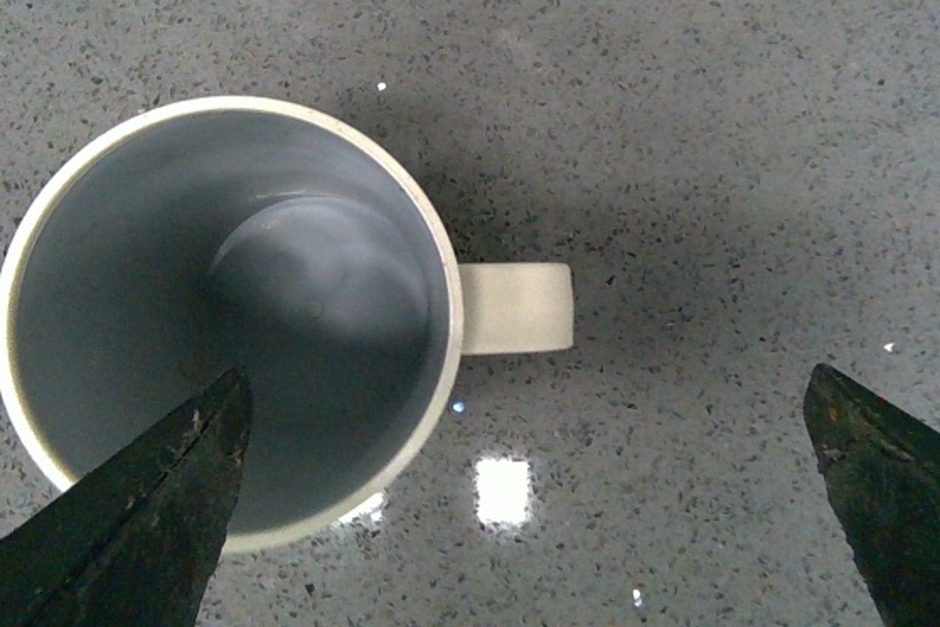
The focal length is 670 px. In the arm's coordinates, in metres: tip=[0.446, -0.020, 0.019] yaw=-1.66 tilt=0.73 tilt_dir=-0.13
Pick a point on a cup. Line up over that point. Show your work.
Cup: pixel (221, 231)
Where the gripper would land: (469, 373)
Offset right in the image ≈ -0.077 m
Offset up in the image ≈ 0.041 m
Image right, in the arm's axes = (cos(yaw), sin(yaw)) = (cos(-1.66), sin(-1.66)) = (-0.089, -0.996)
Image up, in the arm's axes = (-sin(yaw), cos(yaw)) = (0.996, -0.089)
Move = offset right × image right + offset up × image up = -0.077 × (-0.089, -0.996) + 0.041 × (0.996, -0.089) = (0.048, 0.073) m
New position = tip + move = (0.446, -0.020) + (0.048, 0.073) = (0.494, 0.053) m
Distance to move = √(0.048² + 0.073²) = 0.087 m
Already lined up (within 0.02 m)? 0.087 ≥ 0.02, so no
